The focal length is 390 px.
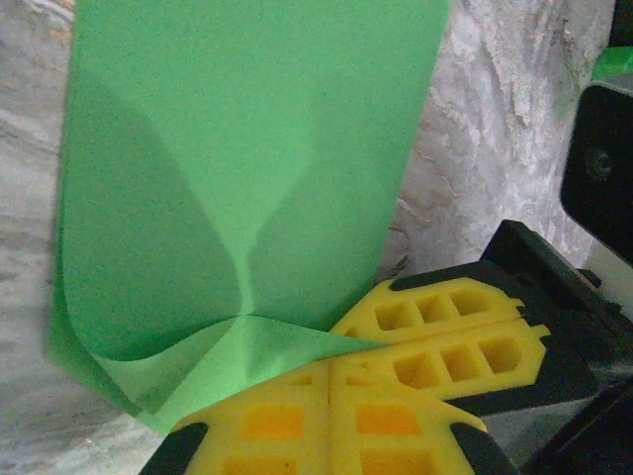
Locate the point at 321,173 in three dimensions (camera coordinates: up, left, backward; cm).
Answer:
(1.8, 0.0, -10.8)

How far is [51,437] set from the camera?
7.4cm

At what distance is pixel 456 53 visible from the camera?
0.143 meters

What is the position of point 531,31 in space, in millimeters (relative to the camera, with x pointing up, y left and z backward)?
(100, -102, -186)

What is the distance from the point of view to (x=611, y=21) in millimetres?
283

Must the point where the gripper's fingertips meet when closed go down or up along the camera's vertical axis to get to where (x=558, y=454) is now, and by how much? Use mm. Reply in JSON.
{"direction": "down", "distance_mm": 32}

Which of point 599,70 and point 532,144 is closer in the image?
point 532,144

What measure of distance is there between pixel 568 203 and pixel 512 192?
108 mm

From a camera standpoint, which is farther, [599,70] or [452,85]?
[599,70]

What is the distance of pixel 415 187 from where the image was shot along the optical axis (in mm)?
146

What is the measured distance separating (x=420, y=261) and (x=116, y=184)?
0.125 metres

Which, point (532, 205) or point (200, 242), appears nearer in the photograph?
point (200, 242)

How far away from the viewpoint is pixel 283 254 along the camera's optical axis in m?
0.105

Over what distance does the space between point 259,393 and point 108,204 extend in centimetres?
4.5

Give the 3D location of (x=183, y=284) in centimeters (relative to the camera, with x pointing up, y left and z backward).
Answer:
(-1.0, 3.0, -8.5)

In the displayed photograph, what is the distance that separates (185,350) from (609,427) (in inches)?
4.66

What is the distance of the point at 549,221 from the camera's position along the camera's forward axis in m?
0.307

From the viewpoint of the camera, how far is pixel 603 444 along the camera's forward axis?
0.358 ft

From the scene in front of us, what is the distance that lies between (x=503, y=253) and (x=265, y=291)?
0.314 feet

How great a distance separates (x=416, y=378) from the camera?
10.6 centimetres

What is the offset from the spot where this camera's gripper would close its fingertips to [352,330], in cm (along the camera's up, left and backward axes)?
(0.8, -0.8, -2.3)

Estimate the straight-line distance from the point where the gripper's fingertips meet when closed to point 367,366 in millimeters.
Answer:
14

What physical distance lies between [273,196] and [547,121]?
0.709ft

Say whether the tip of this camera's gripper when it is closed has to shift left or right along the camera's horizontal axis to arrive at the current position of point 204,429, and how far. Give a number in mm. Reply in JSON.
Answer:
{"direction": "left", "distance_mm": 20}

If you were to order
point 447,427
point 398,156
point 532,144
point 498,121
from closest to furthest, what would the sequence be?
point 447,427 → point 398,156 → point 498,121 → point 532,144

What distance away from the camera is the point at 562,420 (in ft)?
0.308

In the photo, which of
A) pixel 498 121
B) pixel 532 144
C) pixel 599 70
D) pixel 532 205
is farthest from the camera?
pixel 599 70
